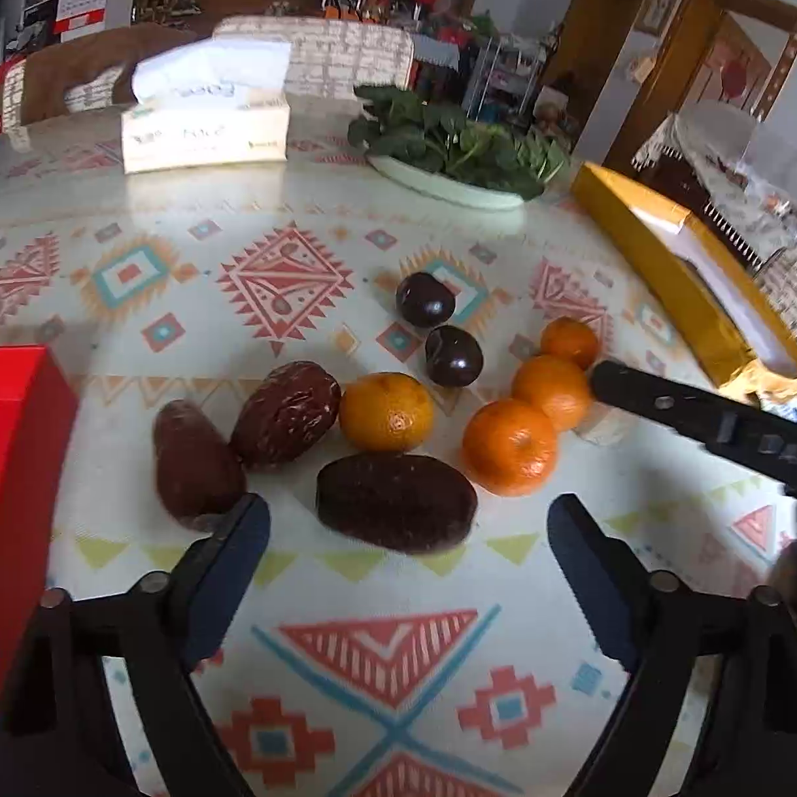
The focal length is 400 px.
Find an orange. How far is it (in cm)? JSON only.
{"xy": [510, 441], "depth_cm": 13.5}
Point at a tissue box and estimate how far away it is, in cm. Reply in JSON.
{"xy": [169, 131], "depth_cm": 21.9}
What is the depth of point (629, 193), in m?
0.425
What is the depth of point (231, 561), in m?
0.083
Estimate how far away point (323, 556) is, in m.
0.124
